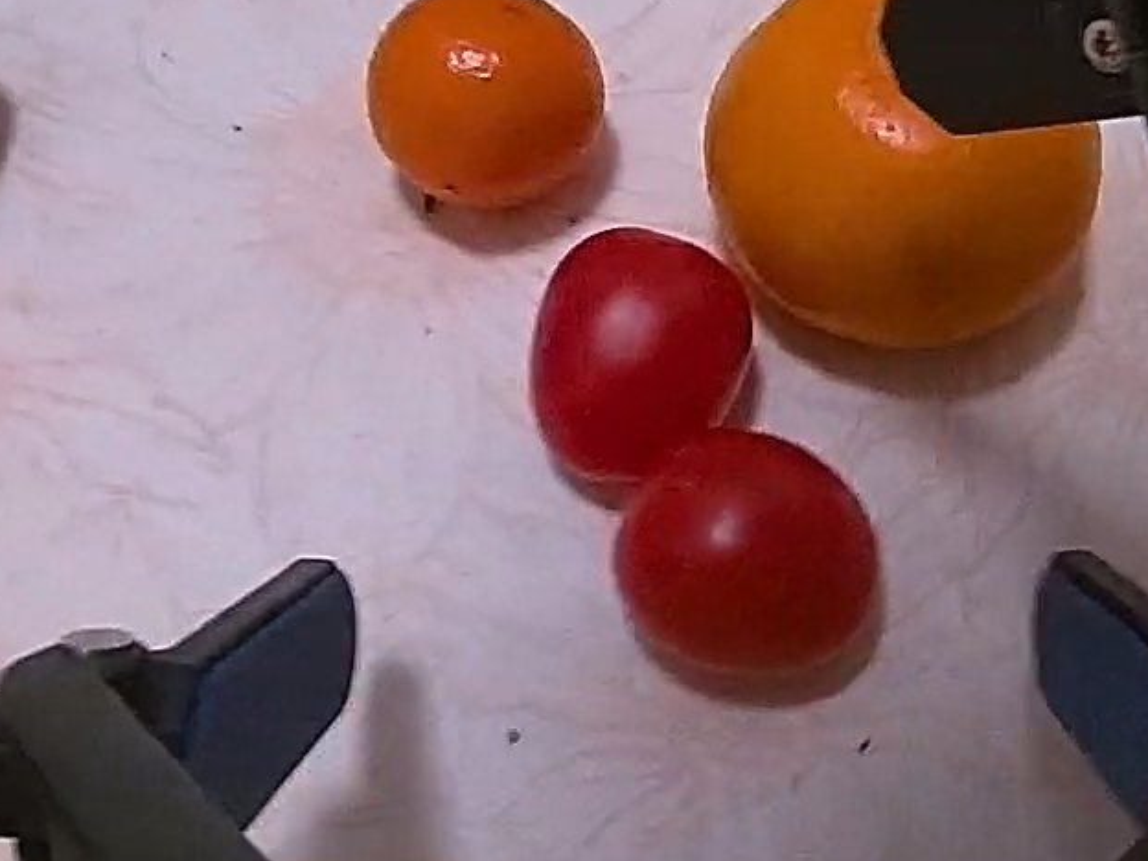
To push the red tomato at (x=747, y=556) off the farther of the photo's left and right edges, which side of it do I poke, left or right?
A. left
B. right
B
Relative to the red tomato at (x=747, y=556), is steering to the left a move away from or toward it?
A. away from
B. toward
A
